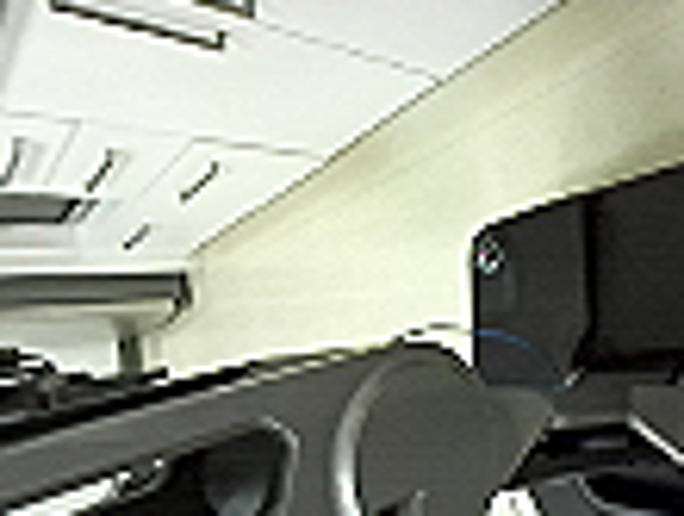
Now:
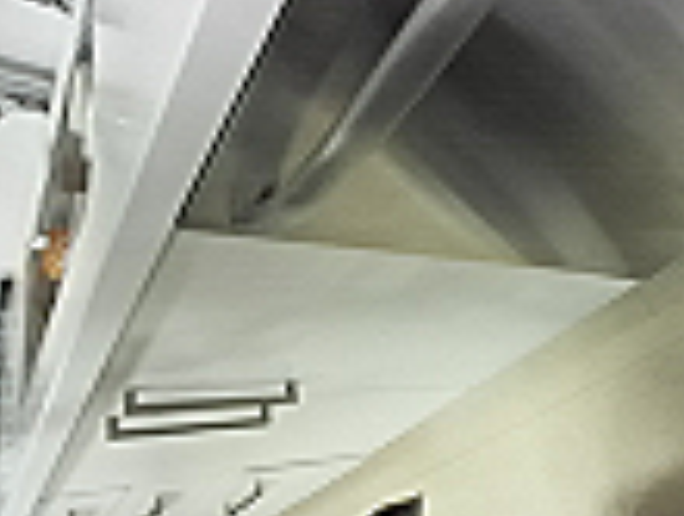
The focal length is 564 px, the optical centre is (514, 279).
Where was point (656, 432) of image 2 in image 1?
[611, 127]
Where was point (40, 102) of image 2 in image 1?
out of view
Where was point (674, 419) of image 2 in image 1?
[631, 114]
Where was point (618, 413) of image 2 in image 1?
[578, 111]
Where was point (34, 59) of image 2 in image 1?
out of view
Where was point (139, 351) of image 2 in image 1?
out of view
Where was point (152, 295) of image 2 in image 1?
out of view
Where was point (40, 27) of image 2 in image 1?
out of view
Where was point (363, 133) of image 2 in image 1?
out of view
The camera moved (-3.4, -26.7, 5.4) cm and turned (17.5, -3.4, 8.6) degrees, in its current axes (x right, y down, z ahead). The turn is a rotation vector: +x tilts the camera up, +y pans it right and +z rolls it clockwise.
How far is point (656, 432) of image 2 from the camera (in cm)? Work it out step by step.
Match in image 1: (611, 127)
Lens distortion: small
Without the rotation = (611, 127) rotated by (-17.5, 3.4, -8.6) degrees = (631, 287)
Shift in y = 287 - 432 = -145 px
Pixels from centre = 287 - 279 = 8 px
Depth = (focal length * move down - pixels from centre * move ahead) / shift = (564 * (-26.7) - 8 * 5.4) / (-145) = (-15058.8 - 43.2) / (-145) = -15102 / (-145) = 104.2 cm
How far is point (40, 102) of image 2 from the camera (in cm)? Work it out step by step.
Match in image 1: out of view, so can't triangulate
Depth by eye ≈ 101.1 cm
